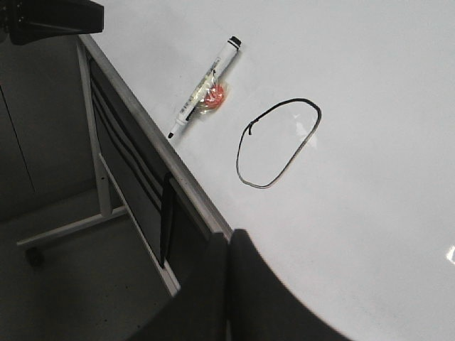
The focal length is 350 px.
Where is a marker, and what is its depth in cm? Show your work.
Location: (226, 55)
Endpoints: (167, 137), (238, 39)
Size in the image = sqrt((238 - 167)^2 + (137 - 39)^2) = 121 px
Actual size: about 13.8 cm
Distance = focal length * actual size / size in the image = 350 * 13.8 / 121 = 39.9 cm
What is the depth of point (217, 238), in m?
0.11
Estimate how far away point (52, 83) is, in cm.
101.7
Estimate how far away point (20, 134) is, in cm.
108.6
